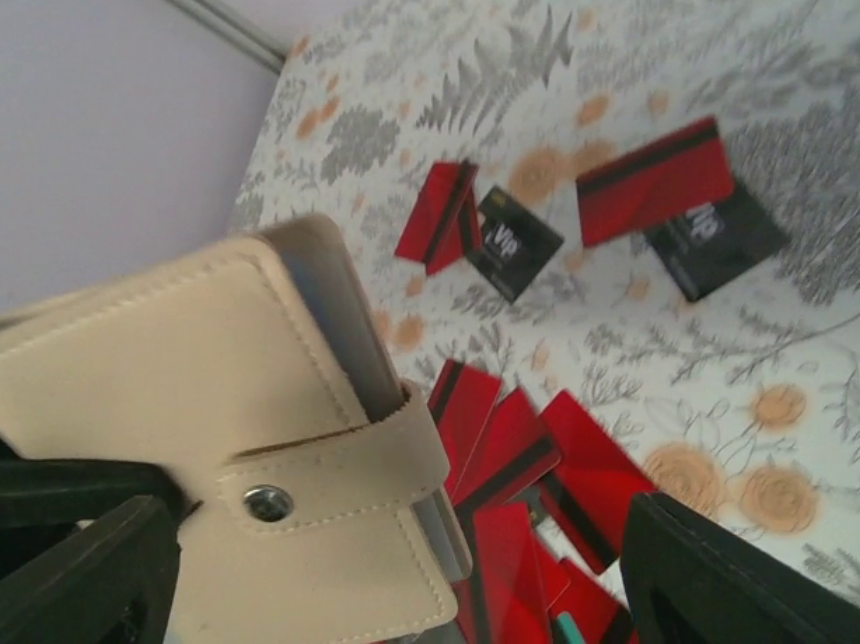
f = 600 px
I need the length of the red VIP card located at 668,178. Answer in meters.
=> ~0.08 m
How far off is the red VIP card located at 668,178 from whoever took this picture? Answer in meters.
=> ~0.34 m
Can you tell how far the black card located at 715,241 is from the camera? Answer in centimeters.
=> ~30 cm
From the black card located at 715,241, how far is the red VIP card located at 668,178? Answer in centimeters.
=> ~5 cm
